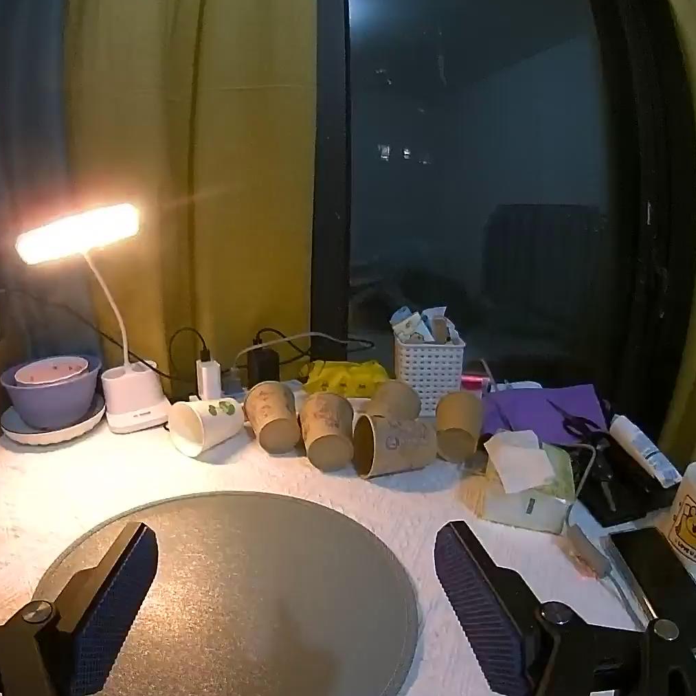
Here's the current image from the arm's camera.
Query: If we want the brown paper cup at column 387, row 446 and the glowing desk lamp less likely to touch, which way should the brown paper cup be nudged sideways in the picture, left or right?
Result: right
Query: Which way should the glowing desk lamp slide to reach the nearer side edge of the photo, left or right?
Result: left
